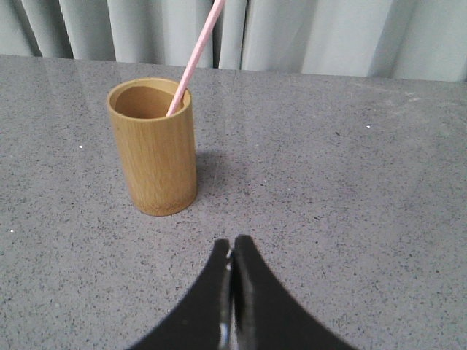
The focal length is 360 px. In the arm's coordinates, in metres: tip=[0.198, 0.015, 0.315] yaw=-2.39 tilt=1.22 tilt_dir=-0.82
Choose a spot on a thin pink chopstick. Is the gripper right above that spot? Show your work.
Thin pink chopstick: at (196, 55)
Going straight down, the gripper lands: below the image
Gap right in the image: about -0.036 m
Gap up in the image: about 0.261 m
Image right, in the arm's axes = (cos(yaw), sin(yaw)) = (cos(-2.39), sin(-2.39)) = (-0.731, -0.683)
Image up, in the arm's axes = (-sin(yaw), cos(yaw)) = (0.683, -0.731)
Move = gap right * image right + gap up * image up = -0.036 * (-0.731, -0.683) + 0.261 * (0.683, -0.731) = (0.205, -0.166) m
Goal = tip + move = (0.198, 0.015) + (0.205, -0.166) = (0.403, -0.151) m
Distance to move = sqrt(0.205^2 + (-0.166)^2) = 0.264 m
Lined up (within 0.02 m)? 0.264 >= 0.02, so no
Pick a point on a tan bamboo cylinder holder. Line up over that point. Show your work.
Tan bamboo cylinder holder: at (152, 149)
Going straight down, the gripper lands: below the image
Gap right in the image: about -0.079 m
Gap up in the image: about 0.197 m
Image right, in the arm's axes = (cos(yaw), sin(yaw)) = (cos(-2.39), sin(-2.39)) = (-0.731, -0.683)
Image up, in the arm's axes = (-sin(yaw), cos(yaw)) = (0.683, -0.731)
Move = gap right * image right + gap up * image up = -0.079 * (-0.731, -0.683) + 0.197 * (0.683, -0.731) = (0.192, -0.090) m
Goal = tip + move = (0.198, 0.015) + (0.192, -0.090) = (0.390, -0.075) m
Distance to move = sqrt(0.192^2 + (-0.090)^2) = 0.212 m
Lined up already (within 0.02 m)? 0.212 >= 0.02, so no
